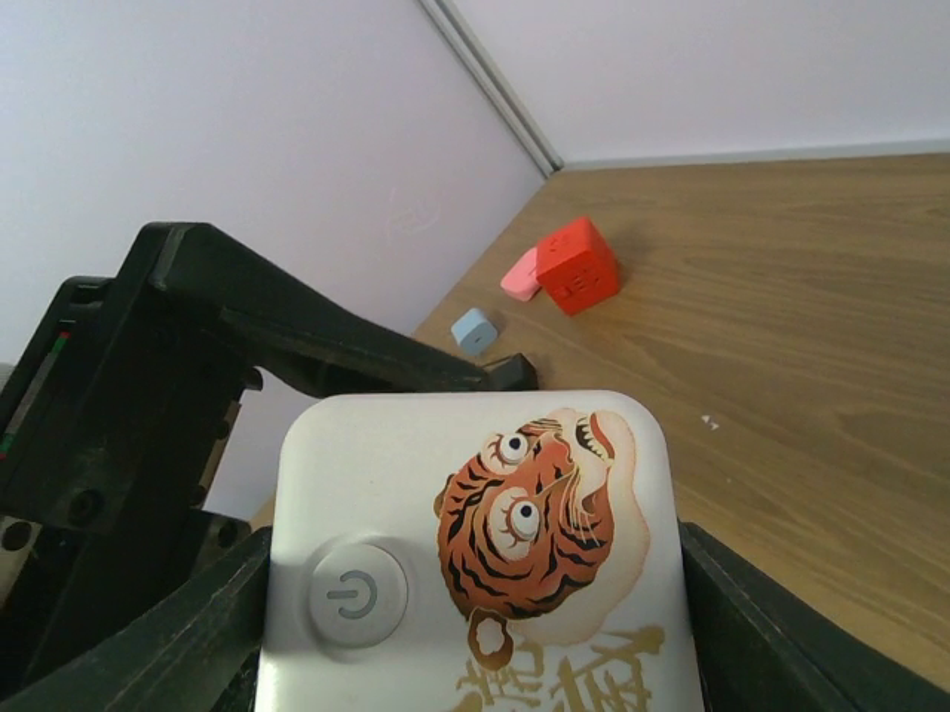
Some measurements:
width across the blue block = 4.0 cm
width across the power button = 1.3 cm
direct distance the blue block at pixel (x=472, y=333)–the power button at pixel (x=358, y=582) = 55.7 cm
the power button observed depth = 7.4 cm
